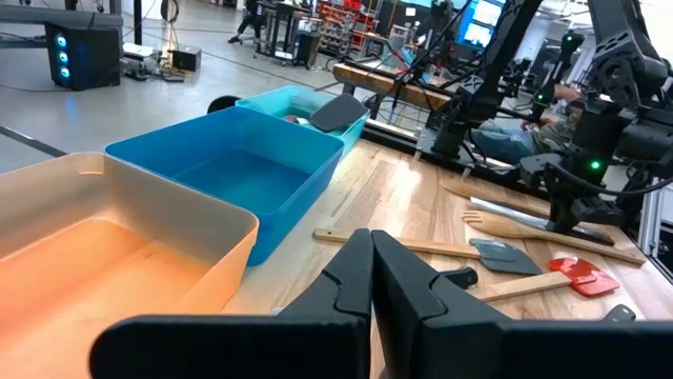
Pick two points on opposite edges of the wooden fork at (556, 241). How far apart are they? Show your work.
Real size ≈ 29.1 cm
Endpoints: (461, 216), (641, 264)
Size in the image = √((641 - 461)² + (264 - 216)²) = 186 px
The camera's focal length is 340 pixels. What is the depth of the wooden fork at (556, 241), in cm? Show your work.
Depth = focal length × real size / size in the image = 340 × 29.1 / 186 = 53.2 cm
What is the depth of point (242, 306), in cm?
28.3
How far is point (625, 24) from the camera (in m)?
0.442
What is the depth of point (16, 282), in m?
0.252
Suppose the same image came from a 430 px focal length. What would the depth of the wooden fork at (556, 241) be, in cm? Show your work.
Depth = focal length × real size / size in the image = 430 × 29.1 / 186 = 67.3 cm
